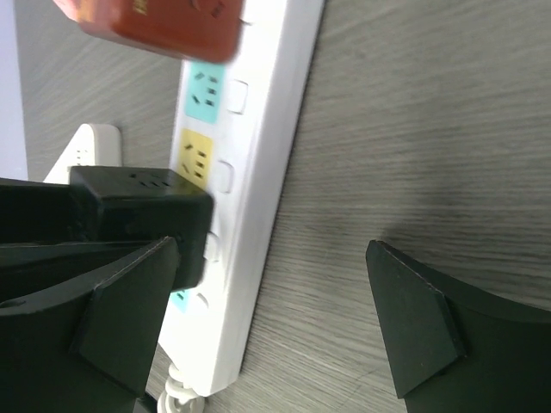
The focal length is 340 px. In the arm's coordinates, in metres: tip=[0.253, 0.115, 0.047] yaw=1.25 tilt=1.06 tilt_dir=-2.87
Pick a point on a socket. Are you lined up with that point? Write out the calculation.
Socket: pixel (195, 145)
Where the gripper would land if it went straight down: (321, 237)
Gap right in the picture ≈ -0.068 m
Gap up in the picture ≈ 0.050 m
Picture right, in the arm's axes = (cos(yaw), sin(yaw)) = (cos(1.25), sin(1.25)) = (0.315, 0.949)
Picture up, in the arm's axes = (-sin(yaw), cos(yaw)) = (-0.949, 0.315)
Move = gap right × picture right + gap up × picture up = -0.068 × (0.315, 0.949) + 0.050 × (-0.949, 0.315) = (-0.069, -0.049) m
New position = tip + move = (0.253, 0.115) + (-0.069, -0.049) = (0.184, 0.066) m
Distance to move = √((-0.069)² + (-0.049)²) = 0.085 m
Lined up (within 0.02 m)? 0.085 ≥ 0.02, so no
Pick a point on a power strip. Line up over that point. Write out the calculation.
Power strip: pixel (238, 111)
Where the gripper would land if it went straight down: (321, 237)
Gap right in the picture ≈ -0.030 m
Gap up in the picture ≈ 0.065 m
Picture right, in the arm's axes = (cos(yaw), sin(yaw)) = (cos(1.25), sin(1.25)) = (0.315, 0.949)
Picture up, in the arm's axes = (-sin(yaw), cos(yaw)) = (-0.949, 0.315)
Move = gap right × picture right + gap up × picture up = -0.030 × (0.315, 0.949) + 0.065 × (-0.949, 0.315) = (-0.071, -0.008) m
New position = tip + move = (0.253, 0.115) + (-0.071, -0.008) = (0.182, 0.107) m
Distance to move = √((-0.071)² + (-0.008)²) = 0.071 m
Lined up before the move (within 0.02 m)? 0.071 ≥ 0.02, so no
